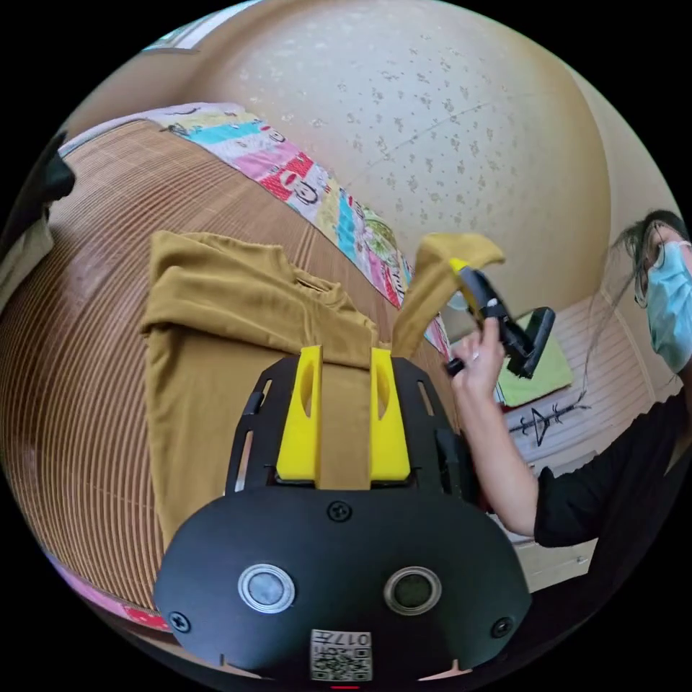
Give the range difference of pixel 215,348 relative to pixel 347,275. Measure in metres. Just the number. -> -0.367
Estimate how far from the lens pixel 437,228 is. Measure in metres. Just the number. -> 1.225
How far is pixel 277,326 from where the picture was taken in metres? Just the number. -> 0.290
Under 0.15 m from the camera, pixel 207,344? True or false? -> False
